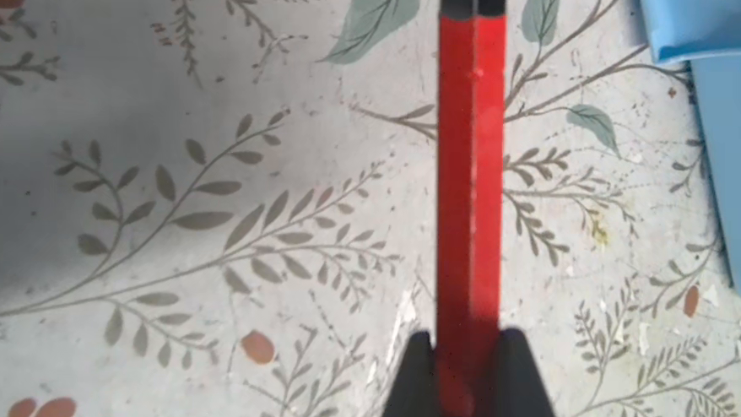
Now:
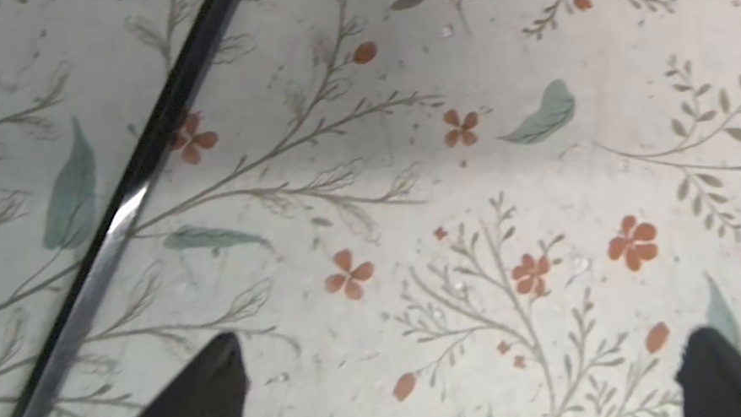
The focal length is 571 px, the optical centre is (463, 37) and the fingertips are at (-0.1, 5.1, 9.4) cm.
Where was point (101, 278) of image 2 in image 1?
out of view
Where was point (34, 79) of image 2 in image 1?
out of view
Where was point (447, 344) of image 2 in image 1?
out of view
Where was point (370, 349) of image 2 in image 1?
out of view
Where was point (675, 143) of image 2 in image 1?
[90, 267]
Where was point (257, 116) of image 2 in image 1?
out of view
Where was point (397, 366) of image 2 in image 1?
out of view
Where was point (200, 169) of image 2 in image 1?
out of view
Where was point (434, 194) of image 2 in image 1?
out of view
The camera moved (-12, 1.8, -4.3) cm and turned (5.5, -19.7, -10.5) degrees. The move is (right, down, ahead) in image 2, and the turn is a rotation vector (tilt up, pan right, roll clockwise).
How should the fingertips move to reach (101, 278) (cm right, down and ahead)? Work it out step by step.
Same point in image 1: out of view, so can't triangulate
Estimated depth: about 16.7 cm
Right of the camera: about -10.6 cm
Down from the camera: about 6.6 cm
From the fingertips = (right, down, depth) - fingertips = (-10.6, 6.6, 16.7) - (-0.1, 5.1, 9.4) = (-10.5, 1.5, 7.3) cm
If I closed now, would that point be between the fingertips? no
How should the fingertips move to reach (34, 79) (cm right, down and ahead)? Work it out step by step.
Same point in image 1: out of view, so can't triangulate
Estimated depth: about 17.0 cm
Right of the camera = (x - centre x) * depth / focal length = (34 - 463) * 17.0 / 571 = -12.8 cm
Down from the camera = (y - centre y) * depth / focal length = (79 - 37) * 17.0 / 571 = 1.3 cm
From the fingertips = (right, down, depth) - fingertips = (-12.8, 1.3, 17.0) - (-0.1, 5.1, 9.4) = (-12.7, -3.8, 7.6) cm
If I closed now, would that point be between the fingertips? no
